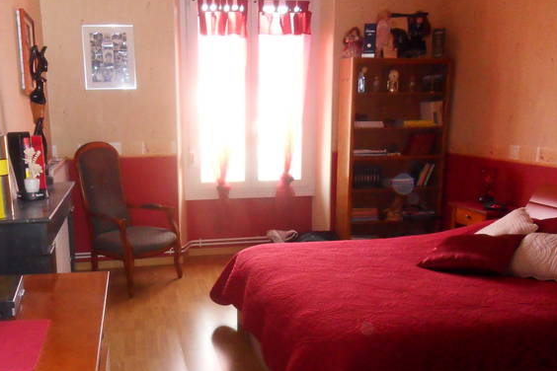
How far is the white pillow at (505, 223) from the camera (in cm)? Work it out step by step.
Edge pixels: (476, 231), (538, 228)
Actual size ≈ 38.5 cm
Size in pixels = √((538 − 476)² + (231 − 228)²) = 62 px
Focal length ≈ 540 px
Depth = focal length × actual size / size in pixels = 540 × 38.5 / 62 = 335.3 cm
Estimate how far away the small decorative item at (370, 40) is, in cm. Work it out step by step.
Edge pixels: (370, 22), (368, 56)
Actual size ≈ 28.7 cm
Size in pixels = √((370 − 368)² + (56 − 22)²) = 34 px
Depth = focal length × actual size / size in pixels = 540 × 28.7 / 34 = 455.8 cm
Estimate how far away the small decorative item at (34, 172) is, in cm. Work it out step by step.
Edge pixels: (32, 146), (33, 199)
Actual size ≈ 25.9 cm
Size in pixels = √((33 − 32)² + (199 − 146)²) = 53 px
Depth = focal length × actual size / size in pixels = 540 × 25.9 / 53 = 263.9 cm
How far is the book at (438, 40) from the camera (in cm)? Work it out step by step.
Edge pixels: (439, 28), (438, 57)
Actual size ≈ 25.0 cm
Size in pixels = √((439 − 438)² + (57 − 28)²) = 29 px
Depth = focal length × actual size / size in pixels = 540 × 25.0 / 29 = 465.5 cm
